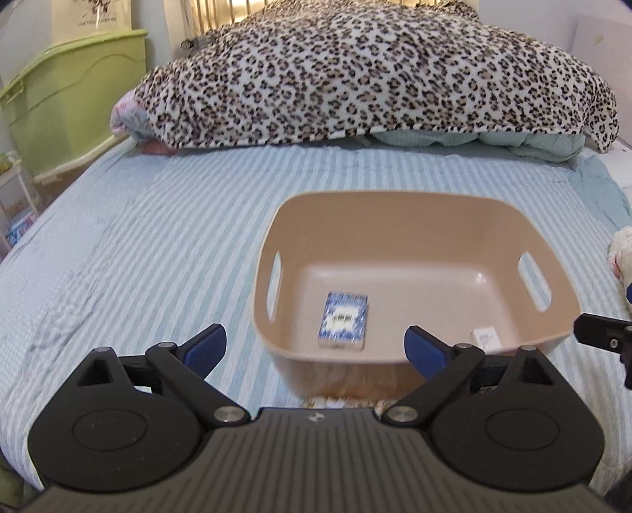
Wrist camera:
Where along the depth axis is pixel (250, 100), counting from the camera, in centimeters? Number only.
63.4
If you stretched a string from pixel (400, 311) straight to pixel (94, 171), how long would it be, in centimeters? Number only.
98.6
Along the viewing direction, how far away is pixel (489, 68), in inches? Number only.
19.4
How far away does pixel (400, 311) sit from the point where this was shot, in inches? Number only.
13.4
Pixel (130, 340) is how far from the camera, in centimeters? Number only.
31.3
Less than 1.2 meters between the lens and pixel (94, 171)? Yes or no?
yes
